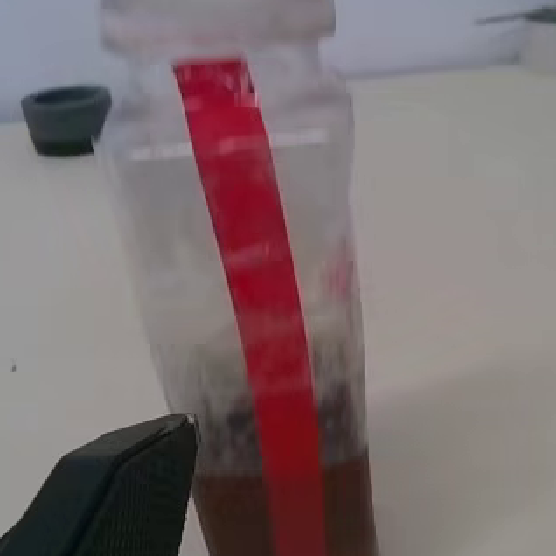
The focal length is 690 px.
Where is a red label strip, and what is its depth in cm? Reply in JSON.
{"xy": [228, 135], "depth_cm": 11.8}
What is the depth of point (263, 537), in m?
0.161
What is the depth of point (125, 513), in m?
0.074
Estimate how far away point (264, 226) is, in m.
0.127
